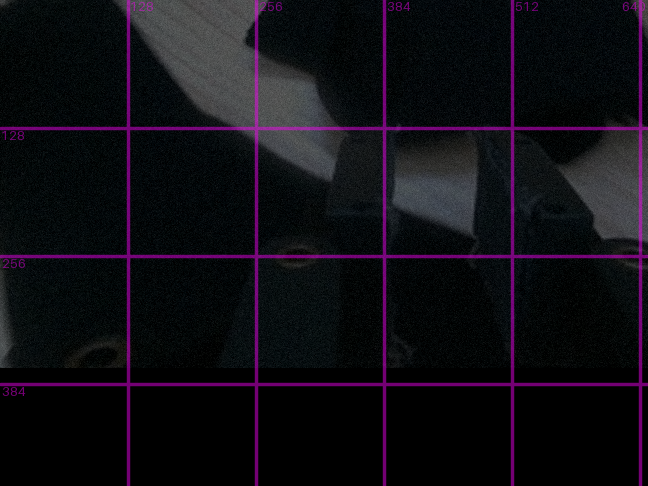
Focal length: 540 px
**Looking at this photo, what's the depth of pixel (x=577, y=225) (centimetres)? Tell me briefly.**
7.1 cm.

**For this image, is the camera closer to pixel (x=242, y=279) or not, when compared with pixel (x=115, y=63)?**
Yes

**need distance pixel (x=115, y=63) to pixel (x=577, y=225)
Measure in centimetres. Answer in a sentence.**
It's about 18.0 cm.

